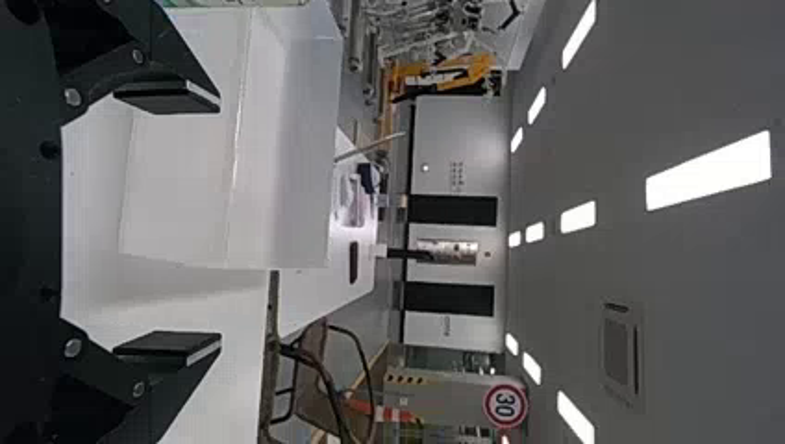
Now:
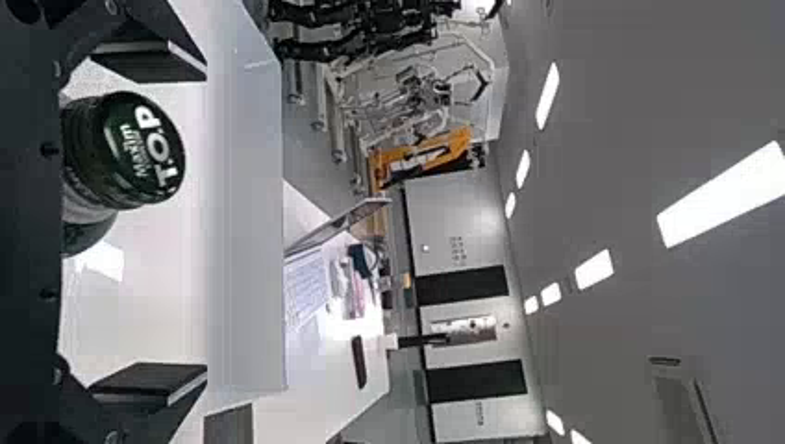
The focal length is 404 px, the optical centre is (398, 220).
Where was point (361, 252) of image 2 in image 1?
[369, 171]
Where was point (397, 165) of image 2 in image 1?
[412, 80]
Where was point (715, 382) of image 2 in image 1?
[652, 330]
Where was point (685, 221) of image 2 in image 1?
[671, 189]
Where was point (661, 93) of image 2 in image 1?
[687, 58]
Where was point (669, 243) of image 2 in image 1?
[651, 206]
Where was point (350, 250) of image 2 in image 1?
[359, 168]
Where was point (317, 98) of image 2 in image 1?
[343, 0]
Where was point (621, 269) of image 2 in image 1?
[602, 221]
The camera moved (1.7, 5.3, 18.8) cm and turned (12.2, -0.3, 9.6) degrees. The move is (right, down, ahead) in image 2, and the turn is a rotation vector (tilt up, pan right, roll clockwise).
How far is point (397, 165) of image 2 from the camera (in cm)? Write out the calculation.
Same point in image 1: (412, 80)
Lens distortion: small
With the camera's turn undone = (412, 80) rotated by (-12.2, 0.3, -9.6) degrees = (398, 170)
Parallax in y = 170 − 165 = 5 px, too small to triangulate
Depth ≈ 645.2 cm
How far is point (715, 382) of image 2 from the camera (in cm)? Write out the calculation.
Same point in image 1: (652, 330)
Lens distortion: small
With the camera's turn undone = (652, 330) rotated by (-12.2, 0.3, -9.6) degrees = (697, 380)
Parallax in x = 697 − 715 = -18 px
Pixels from centre = 697 − 398 = 299 px
Depth = (focal length × move right − pixels from centre × move ahead) / parallax = (404 × 1.7 − 299 × 18.8) / (-18) = (686.8 − 5621.2) / (-18) = -4934.4 / (-18) = 274.1 cm
